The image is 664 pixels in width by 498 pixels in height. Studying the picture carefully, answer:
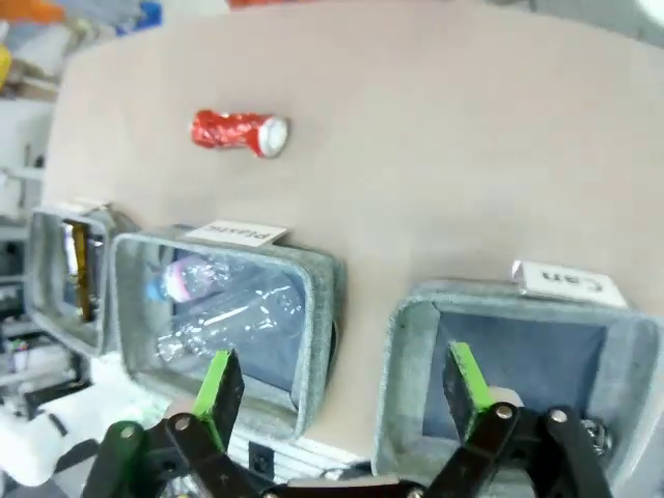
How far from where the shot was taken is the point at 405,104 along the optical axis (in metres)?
0.405

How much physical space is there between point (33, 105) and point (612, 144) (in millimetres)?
3230

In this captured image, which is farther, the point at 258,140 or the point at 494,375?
the point at 258,140

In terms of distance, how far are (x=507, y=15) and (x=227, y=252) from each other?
431mm

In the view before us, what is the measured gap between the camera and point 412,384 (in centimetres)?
41.1

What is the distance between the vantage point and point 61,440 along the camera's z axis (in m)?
0.579

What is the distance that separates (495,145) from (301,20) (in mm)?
309

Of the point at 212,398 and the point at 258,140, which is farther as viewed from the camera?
the point at 258,140

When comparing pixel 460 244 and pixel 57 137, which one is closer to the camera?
pixel 460 244

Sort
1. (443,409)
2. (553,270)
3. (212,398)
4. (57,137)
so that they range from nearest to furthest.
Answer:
(212,398) < (553,270) < (443,409) < (57,137)

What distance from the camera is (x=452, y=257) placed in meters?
0.399

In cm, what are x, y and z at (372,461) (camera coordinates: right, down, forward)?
(4.2, 21.6, 35.4)

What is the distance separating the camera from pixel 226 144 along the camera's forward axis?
45.5cm

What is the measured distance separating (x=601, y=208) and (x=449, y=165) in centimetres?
18.1

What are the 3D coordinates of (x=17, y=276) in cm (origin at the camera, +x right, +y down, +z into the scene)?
(-188.3, 12.0, 166.4)

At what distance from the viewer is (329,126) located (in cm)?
44.0

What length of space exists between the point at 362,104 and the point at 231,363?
37.5cm

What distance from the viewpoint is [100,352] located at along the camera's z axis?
504mm

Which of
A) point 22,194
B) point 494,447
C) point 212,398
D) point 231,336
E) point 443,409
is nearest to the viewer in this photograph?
point 494,447

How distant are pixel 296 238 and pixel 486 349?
0.857 feet

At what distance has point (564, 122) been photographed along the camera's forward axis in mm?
342

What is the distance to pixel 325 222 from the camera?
1.472ft

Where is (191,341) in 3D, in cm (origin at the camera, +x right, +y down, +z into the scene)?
(-20.8, 12.6, 51.6)
